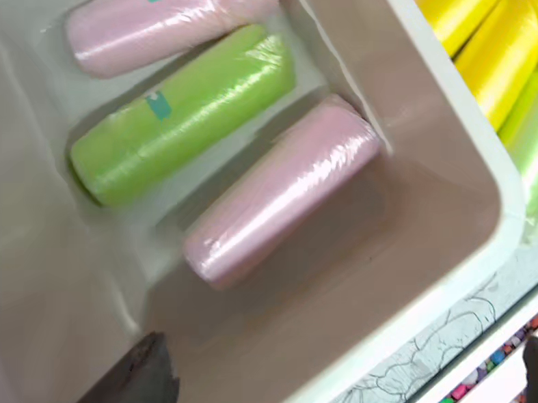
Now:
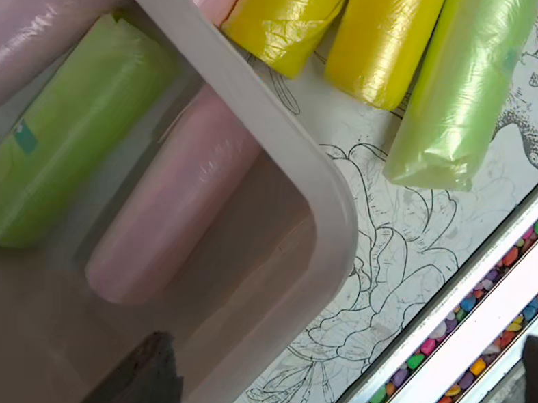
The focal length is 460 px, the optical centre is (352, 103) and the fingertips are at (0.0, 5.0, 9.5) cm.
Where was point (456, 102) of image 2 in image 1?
[529, 167]
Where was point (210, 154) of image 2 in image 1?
[321, 161]
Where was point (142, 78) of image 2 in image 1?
[273, 83]
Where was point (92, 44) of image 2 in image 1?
[238, 44]
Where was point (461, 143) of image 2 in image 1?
[531, 200]
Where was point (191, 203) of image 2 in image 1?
[297, 200]
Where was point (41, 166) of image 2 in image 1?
[163, 133]
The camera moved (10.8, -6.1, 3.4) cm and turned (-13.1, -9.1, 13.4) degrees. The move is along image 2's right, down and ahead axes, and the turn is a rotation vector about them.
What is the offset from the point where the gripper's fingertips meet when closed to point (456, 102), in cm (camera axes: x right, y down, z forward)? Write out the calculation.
Match in image 1: (529, 167)
Lens distortion: small
With the camera's turn undone = (529, 167) rotated by (13.1, 9.1, -13.4) degrees = (618, 7)
Disparity in x = 618 − 456 = 162 px
Pixels from centre = 618 − 352 = 266 px
Depth = (focal length × move right − pixels from centre × move ahead) ÷ disparity = (460 × 10.8 − 266 × 3.4) ÷ 162 = (4968 − 904.4) ÷ 162 = 4063.6 ÷ 162 = 25.1 cm
Right of the camera = (x − centre x) × depth ÷ focal length = (456 − 352) × 25.1 ÷ 460 = 5.7 cm
Down from the camera = (y − centre y) × depth ÷ focal length = (102 − 103) × 25.1 ÷ 460 = -0.1 cm
From the fingertips = (right, down, depth) − fingertips = (5.7, -0.1, 25.1) − (0.0, 5.0, 9.5) = (5.7, -5.1, 15.6) cm
Between the fingers? no
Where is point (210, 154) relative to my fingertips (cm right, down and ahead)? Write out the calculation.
Match in image 1: (321, 161)
Lens distortion: small
With the camera's turn undone = (321, 161) rotated by (13.1, 9.1, -13.4) degrees = (396, 53)
Disparity in x = 396 − 210 = 186 px
Pixels from centre = 396 − 352 = 44 px
Depth = (focal length × move right − pixels from centre × move ahead) ÷ disparity = (460 × 10.8 − 44 × 3.4) ÷ 186 = (4968 − 149.6) ÷ 186 = 4818.4 ÷ 186 = 25.9 cm
Right of the camera ≈ -8.0 cm
Down from the camera ≈ 2.7 cm
From the fingertips = (right, down, depth) − fingertips = (-8.0, 2.7, 25.9) − (0.0, 5.0, 9.5) = (-8.0, -2.3, 16.4) cm
Between the fingers? no
